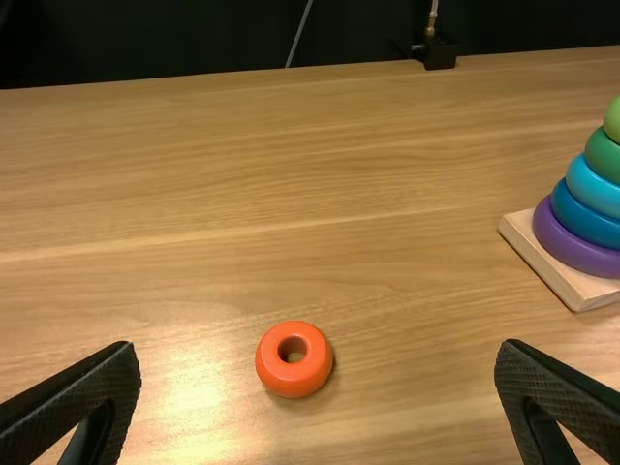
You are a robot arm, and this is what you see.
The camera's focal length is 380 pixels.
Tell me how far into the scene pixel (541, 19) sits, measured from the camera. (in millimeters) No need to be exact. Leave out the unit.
633
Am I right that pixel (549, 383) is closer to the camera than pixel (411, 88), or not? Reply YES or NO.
YES
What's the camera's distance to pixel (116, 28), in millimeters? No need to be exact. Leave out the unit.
557
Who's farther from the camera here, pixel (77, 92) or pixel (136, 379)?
pixel (77, 92)
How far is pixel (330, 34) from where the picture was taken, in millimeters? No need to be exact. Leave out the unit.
611
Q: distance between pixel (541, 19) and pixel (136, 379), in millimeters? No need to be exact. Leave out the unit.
797
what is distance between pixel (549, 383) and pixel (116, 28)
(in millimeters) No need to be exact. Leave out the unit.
678
